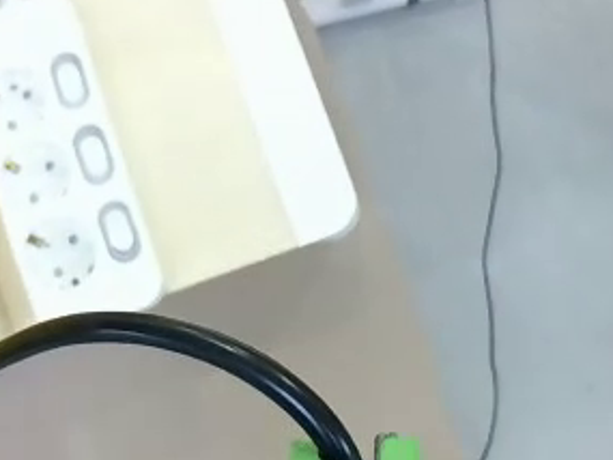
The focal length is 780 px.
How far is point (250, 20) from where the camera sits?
0.443 m

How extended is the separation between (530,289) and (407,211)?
10.95 inches

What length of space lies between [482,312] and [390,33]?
556mm

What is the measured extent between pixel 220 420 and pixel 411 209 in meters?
0.998

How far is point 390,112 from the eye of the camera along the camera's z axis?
1440 millimetres

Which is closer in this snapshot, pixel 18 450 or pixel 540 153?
pixel 18 450

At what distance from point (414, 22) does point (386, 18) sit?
0.055 metres

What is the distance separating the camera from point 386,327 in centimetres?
49.0

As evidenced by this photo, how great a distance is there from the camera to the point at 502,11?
4.850 ft

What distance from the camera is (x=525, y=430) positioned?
1412mm

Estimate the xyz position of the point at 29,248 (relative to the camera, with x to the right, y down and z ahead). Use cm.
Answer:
(-14.2, 0.8, 38.3)

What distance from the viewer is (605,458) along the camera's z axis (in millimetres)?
1422

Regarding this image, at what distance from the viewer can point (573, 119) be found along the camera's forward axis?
1474 mm

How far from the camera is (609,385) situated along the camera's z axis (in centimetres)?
143.5

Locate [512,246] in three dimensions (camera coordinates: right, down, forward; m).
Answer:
(0.389, 0.028, 1.439)

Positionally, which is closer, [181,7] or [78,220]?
[78,220]

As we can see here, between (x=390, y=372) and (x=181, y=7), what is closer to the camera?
(x=181, y=7)
